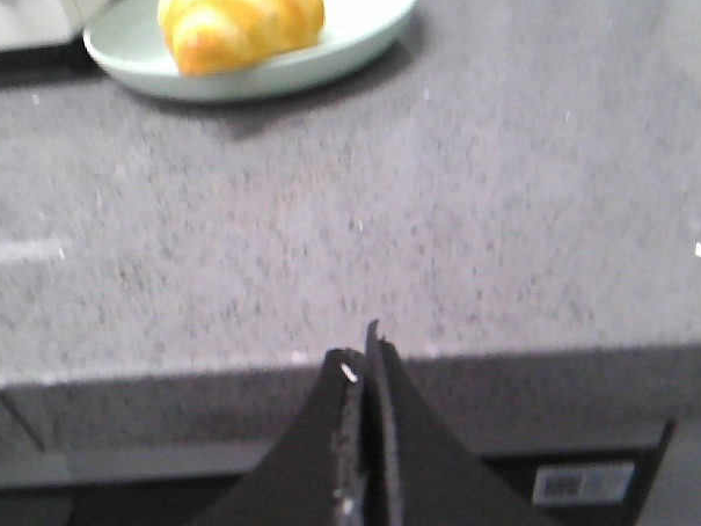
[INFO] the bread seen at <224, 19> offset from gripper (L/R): Left: 59 mm.
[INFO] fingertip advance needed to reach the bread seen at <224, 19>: 164 mm.
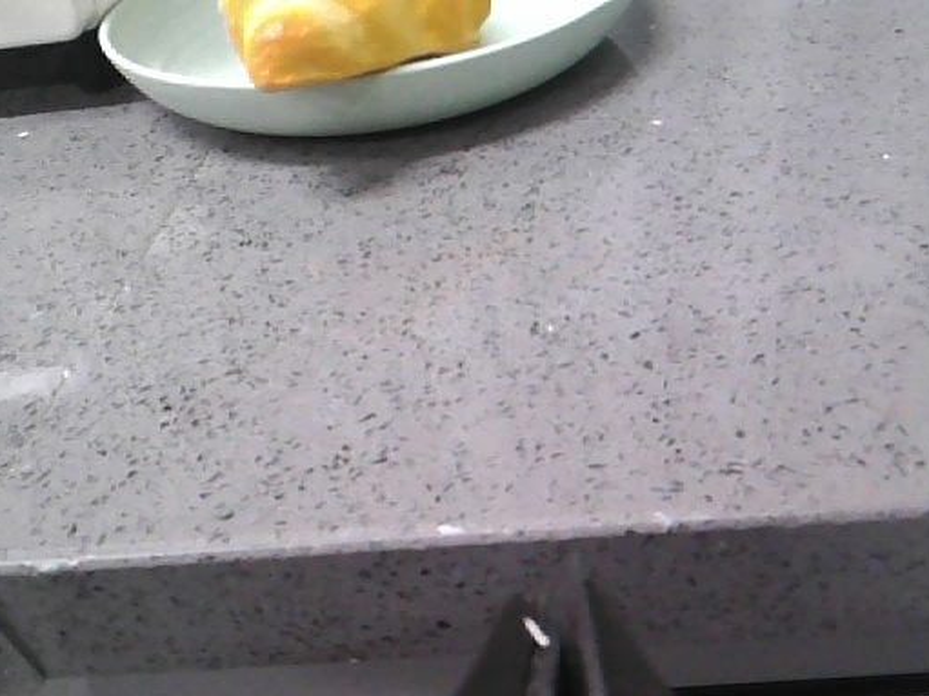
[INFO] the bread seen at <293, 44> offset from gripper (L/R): Left: 67 mm.
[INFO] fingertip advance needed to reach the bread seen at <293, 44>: 150 mm.
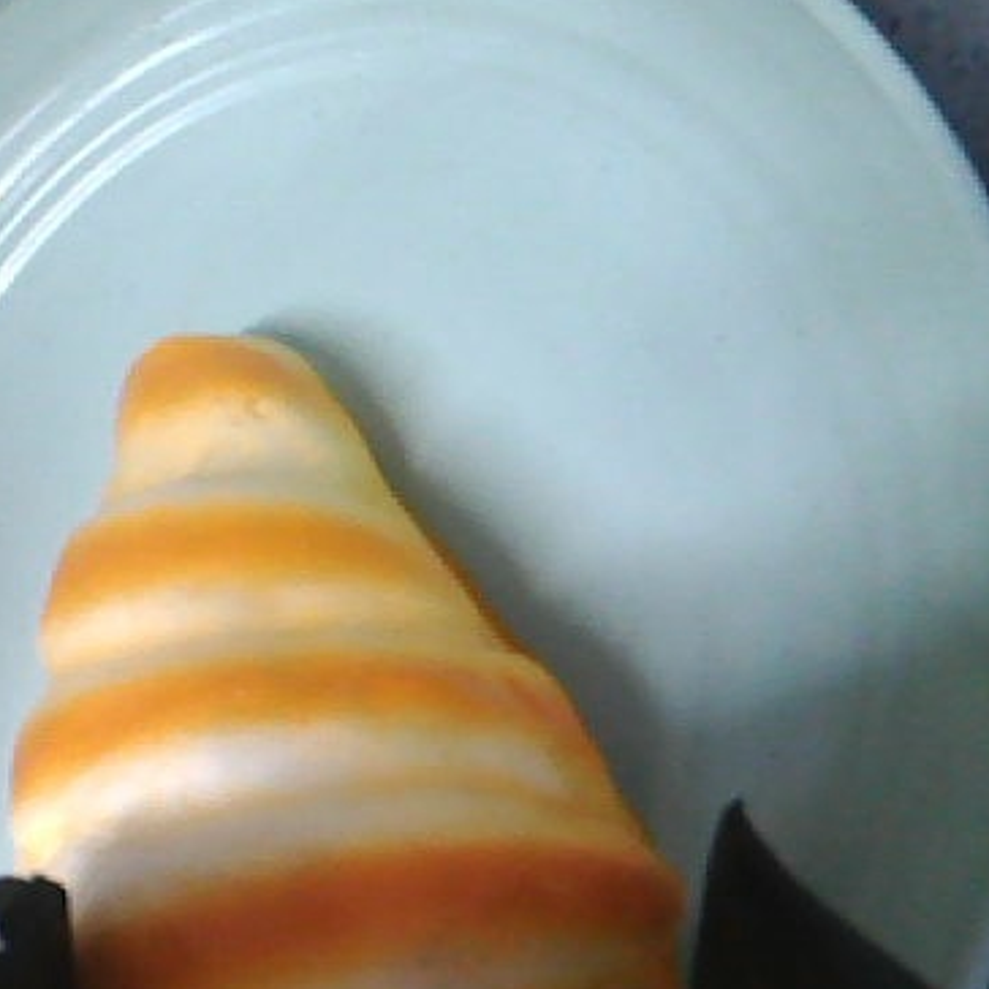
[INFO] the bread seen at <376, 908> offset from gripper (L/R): Left: 1 mm.
